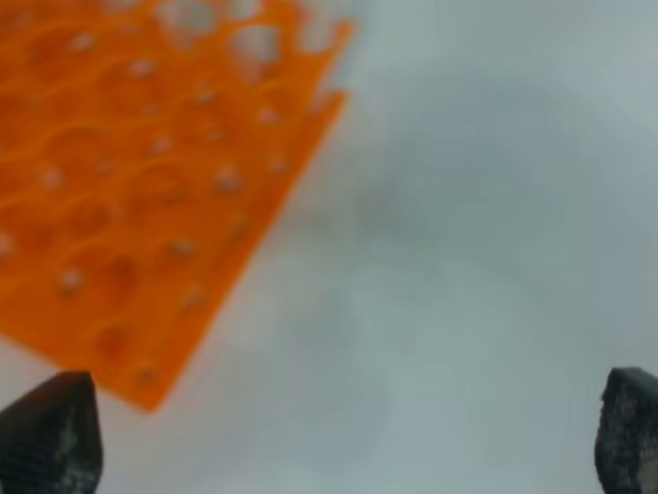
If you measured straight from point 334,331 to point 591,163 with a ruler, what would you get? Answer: Somewhere around 5.7 in.
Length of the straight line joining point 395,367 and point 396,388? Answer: Roughly 0.3 in.
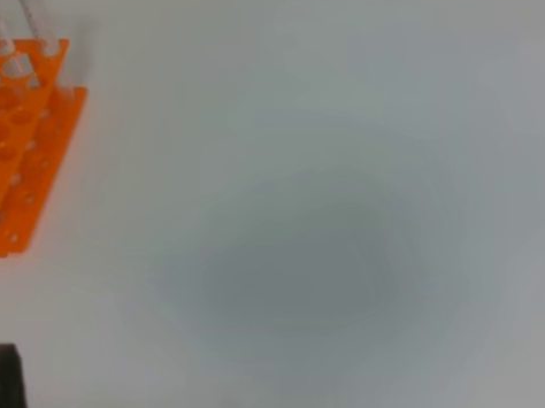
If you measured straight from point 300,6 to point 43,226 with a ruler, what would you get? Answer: Somewhere around 12.0 in.
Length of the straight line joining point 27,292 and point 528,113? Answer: Roughly 14.7 in.
